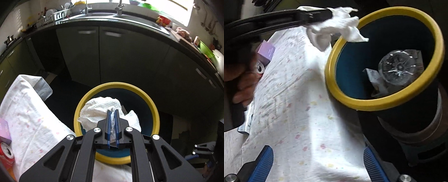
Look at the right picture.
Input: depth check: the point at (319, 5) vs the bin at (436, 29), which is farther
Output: point at (319, 5)
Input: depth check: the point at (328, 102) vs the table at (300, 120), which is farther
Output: point at (328, 102)
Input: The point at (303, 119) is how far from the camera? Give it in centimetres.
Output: 21.4
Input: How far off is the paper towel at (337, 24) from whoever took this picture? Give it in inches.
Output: 7.4
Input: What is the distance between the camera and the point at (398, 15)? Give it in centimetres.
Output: 27.3
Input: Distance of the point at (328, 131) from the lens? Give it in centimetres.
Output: 20.4
